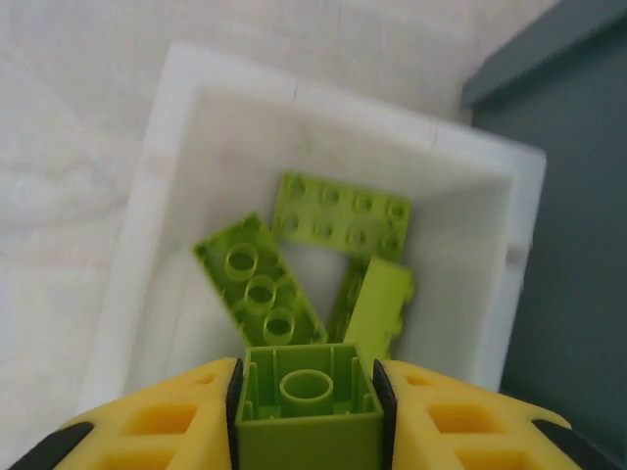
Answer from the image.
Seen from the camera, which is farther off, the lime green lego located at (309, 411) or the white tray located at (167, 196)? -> The white tray.
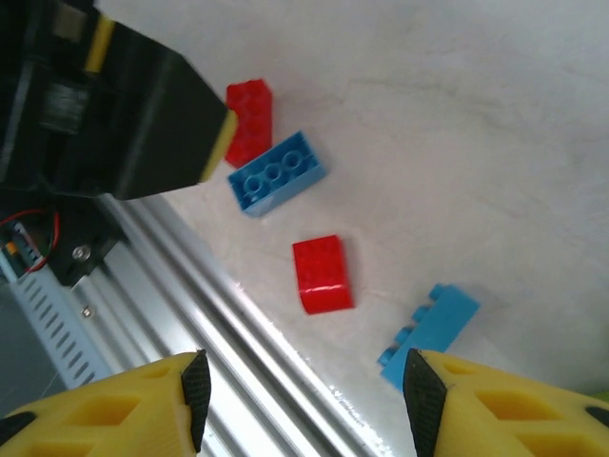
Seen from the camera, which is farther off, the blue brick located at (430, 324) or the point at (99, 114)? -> The blue brick located at (430, 324).
